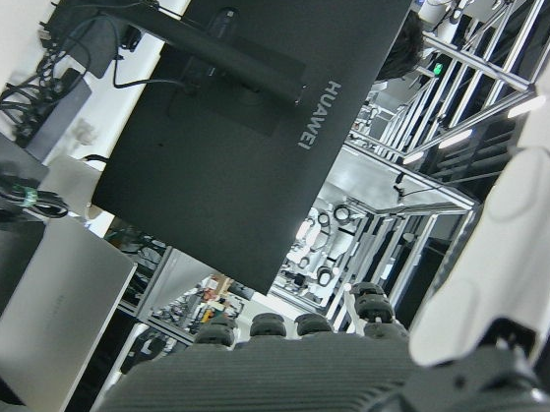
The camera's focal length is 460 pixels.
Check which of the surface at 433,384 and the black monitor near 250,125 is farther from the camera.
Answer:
the black monitor near 250,125
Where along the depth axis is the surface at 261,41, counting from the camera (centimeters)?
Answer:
68.4 cm
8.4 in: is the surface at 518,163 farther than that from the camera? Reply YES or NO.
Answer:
NO
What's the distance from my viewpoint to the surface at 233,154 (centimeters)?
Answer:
67.4 cm
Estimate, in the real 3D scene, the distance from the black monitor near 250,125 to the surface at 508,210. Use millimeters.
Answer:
605 mm
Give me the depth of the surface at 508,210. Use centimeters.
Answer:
8.5 cm
